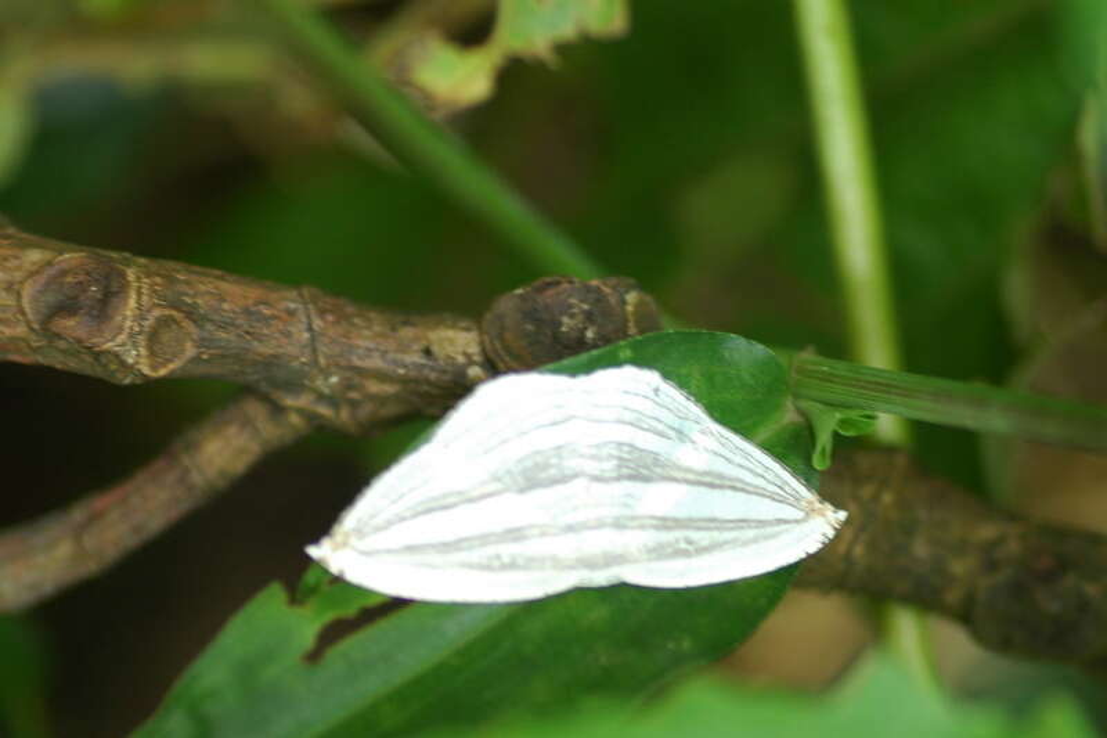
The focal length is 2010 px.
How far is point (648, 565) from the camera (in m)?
0.122
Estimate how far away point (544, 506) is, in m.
0.119
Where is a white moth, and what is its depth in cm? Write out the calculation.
Pixel: (573, 499)
Edge pixels: (307, 549), (839, 511)
Size in pixels = sqrt((839 - 307)^2 + (549 - 511)^2) = 533 px
True size: about 3.2 cm
Distance from the camera = focal length * true size / size in pixels = 2010 * 3.2 / 533 = 12.1 cm
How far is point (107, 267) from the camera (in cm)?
12.1
